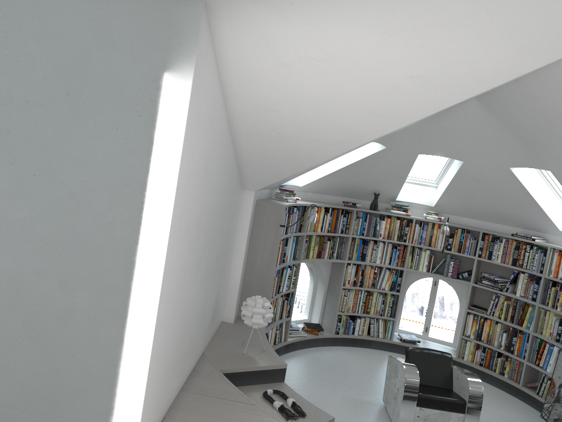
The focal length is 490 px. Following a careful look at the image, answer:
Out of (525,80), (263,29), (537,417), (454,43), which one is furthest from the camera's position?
(537,417)

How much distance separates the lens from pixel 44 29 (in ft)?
8.71

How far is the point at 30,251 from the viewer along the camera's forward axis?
273cm

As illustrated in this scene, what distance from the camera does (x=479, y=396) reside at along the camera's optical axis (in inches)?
195

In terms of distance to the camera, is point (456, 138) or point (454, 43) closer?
point (454, 43)

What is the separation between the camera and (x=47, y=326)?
2751 millimetres

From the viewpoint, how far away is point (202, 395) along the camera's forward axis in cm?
367

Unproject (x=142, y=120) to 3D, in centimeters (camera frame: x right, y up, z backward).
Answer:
(-75, 41, -264)

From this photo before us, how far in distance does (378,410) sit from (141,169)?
415 centimetres

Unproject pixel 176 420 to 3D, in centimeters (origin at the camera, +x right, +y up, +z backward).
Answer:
(-70, -151, -329)

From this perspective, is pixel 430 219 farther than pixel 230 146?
Yes

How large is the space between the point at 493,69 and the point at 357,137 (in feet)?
3.94

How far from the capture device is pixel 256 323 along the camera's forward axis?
4548mm

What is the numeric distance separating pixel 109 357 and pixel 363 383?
13.5ft

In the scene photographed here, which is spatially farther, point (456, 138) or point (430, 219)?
point (430, 219)

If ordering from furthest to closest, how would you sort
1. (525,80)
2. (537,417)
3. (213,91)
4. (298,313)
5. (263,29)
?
(298,313)
(537,417)
(525,80)
(213,91)
(263,29)

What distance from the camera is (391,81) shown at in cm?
296

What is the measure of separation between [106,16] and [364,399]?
4831mm

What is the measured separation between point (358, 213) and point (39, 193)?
518 centimetres

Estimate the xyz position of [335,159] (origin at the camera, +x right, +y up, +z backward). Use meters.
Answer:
(0.71, 0.48, -6.31)

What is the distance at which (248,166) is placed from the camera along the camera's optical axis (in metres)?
4.64

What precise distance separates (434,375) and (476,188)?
259cm

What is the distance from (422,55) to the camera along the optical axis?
8.80 feet
